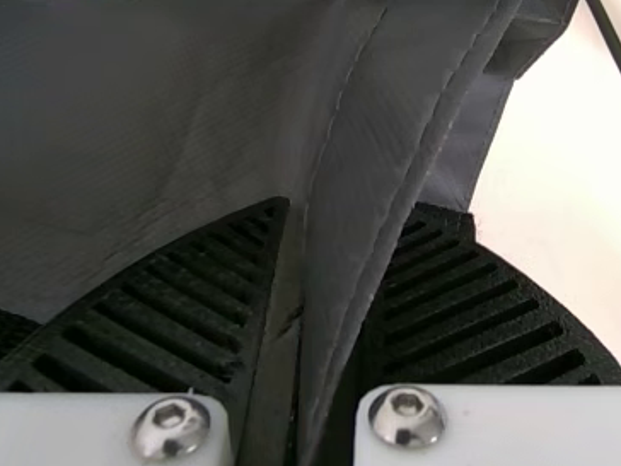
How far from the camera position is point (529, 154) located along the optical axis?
1.505 feet

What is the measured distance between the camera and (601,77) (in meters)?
0.51

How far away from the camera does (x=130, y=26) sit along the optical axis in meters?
0.22

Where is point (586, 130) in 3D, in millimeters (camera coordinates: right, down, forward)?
(210, -77, 486)

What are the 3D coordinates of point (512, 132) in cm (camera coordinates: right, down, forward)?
(14.3, -7.1, 45.6)

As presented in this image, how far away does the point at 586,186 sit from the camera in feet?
1.55

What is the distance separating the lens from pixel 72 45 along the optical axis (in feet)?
0.70

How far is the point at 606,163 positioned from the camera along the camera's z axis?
1.600 feet

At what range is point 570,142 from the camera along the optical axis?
1.566 ft

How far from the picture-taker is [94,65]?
0.706 ft

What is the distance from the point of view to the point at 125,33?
8.48 inches

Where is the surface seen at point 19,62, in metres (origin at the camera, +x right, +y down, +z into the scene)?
(-0.090, -0.053, 0.211)
